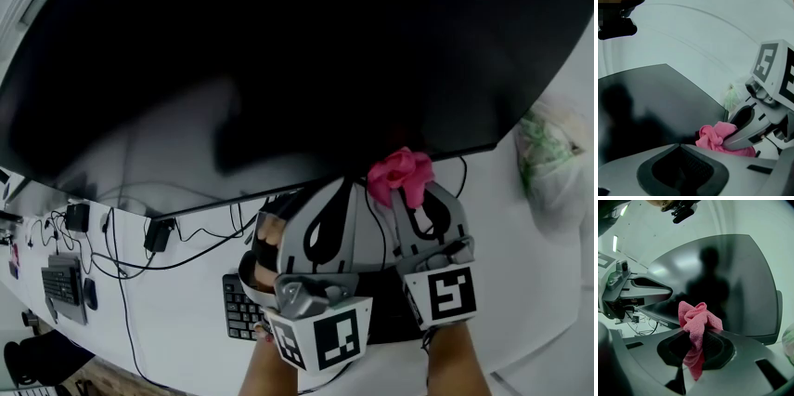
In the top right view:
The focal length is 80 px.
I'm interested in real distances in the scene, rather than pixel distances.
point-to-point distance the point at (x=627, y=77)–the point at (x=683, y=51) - 24.5 inches
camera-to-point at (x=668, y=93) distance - 8.0 inches
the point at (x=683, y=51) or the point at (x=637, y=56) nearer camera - the point at (x=683, y=51)
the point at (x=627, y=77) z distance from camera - 6.1 inches
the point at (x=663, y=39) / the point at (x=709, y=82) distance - 25.6 inches
